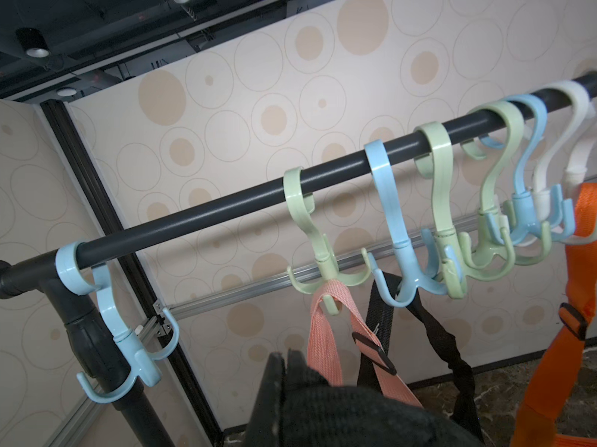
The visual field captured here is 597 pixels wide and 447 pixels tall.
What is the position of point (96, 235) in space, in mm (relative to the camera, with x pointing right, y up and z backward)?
(-470, -26, -553)

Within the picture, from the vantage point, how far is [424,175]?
21.7cm

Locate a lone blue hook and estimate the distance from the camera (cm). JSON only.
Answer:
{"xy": [124, 349], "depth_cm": 21.5}

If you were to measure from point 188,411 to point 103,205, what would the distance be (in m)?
0.589

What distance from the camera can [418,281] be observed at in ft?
0.720

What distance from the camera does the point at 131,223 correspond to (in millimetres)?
601

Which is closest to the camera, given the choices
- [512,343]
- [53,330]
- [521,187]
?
[521,187]

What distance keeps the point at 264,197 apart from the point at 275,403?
146 millimetres

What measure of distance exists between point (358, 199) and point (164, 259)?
51.5 cm

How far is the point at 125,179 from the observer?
0.570m

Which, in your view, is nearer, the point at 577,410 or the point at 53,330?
the point at 53,330

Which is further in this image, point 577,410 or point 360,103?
point 577,410

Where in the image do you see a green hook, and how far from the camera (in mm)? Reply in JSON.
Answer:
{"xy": [329, 274], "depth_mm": 240}

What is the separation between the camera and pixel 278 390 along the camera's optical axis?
7.2 centimetres

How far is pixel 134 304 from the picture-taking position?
61.1 centimetres

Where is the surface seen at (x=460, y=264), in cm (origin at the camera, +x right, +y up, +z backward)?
(12.2, -2.9, -19.8)

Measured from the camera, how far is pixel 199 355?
0.717 metres

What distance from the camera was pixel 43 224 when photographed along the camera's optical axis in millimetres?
437

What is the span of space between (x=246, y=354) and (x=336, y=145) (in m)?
0.600
